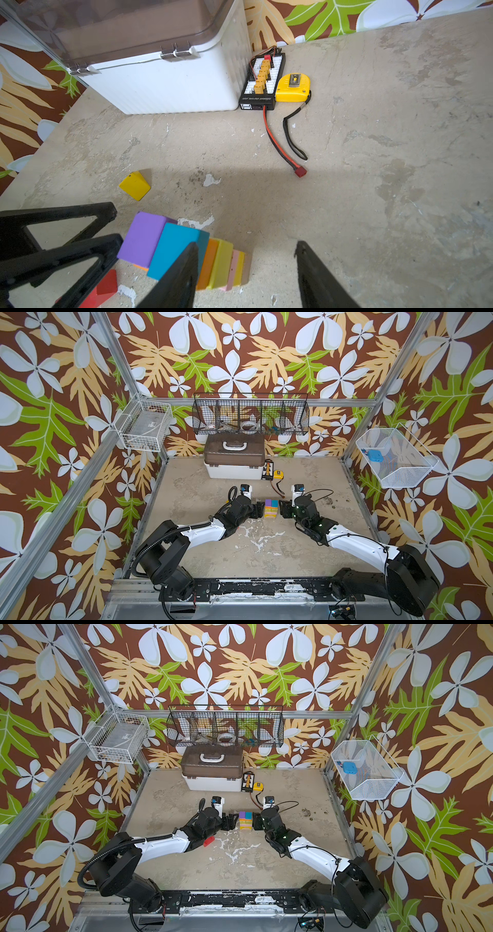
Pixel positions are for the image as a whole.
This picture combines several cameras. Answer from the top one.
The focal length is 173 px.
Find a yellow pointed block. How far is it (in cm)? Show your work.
Position in the image: (134, 185)
Edges: (127, 176), (144, 194)
Apparent size = √((144 − 127)² + (194 − 176)²) = 25 px
Real size ≈ 4.2 cm
Depth = focal length × real size ÷ apparent size = 173 × 4.2 ÷ 25 = 29.1 cm
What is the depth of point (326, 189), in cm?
23.0
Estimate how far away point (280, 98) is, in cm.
31.7
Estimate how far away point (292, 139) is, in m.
0.281
